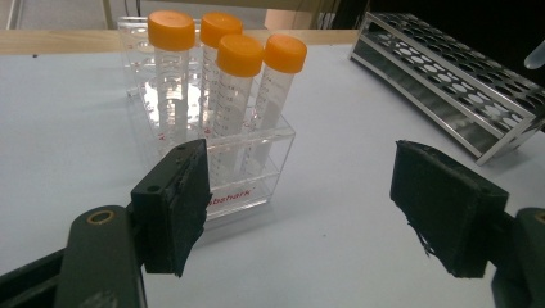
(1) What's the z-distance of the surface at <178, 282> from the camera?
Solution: Close to 0.160 m.
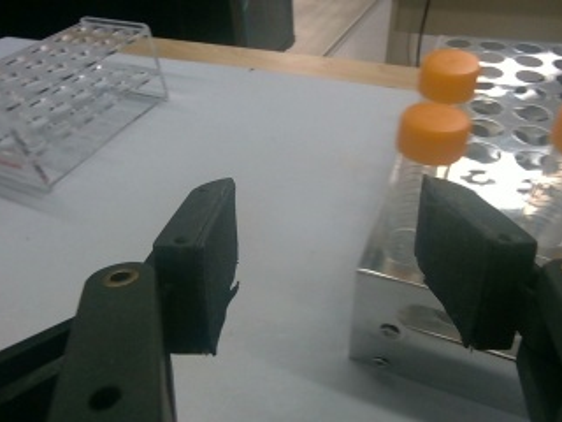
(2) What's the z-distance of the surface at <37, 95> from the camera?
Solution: Close to 0.275 m.
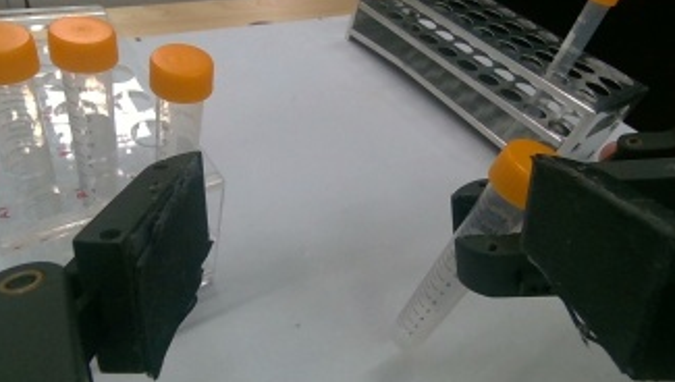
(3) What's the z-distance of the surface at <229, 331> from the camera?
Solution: Close to 0.211 m.
